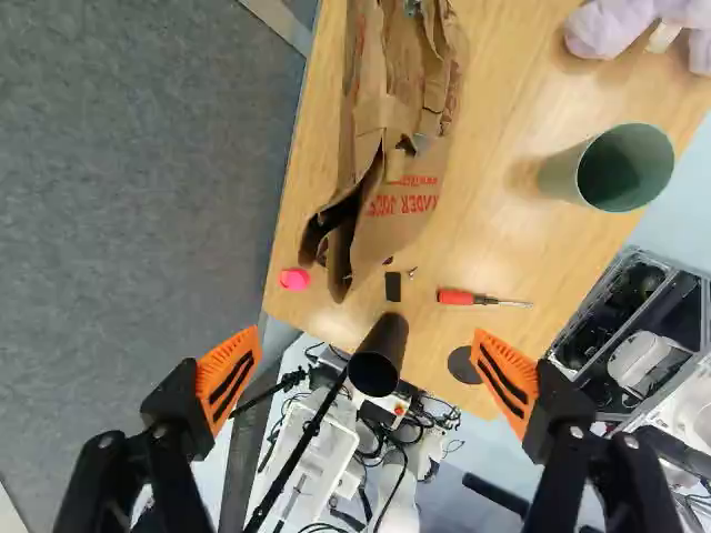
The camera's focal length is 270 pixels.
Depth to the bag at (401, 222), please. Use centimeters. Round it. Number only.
37
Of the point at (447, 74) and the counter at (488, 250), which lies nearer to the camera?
point at (447, 74)
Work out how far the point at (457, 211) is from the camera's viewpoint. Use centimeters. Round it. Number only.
48
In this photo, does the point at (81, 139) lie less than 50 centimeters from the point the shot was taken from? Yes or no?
Yes
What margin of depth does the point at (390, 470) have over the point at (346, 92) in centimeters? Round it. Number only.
44
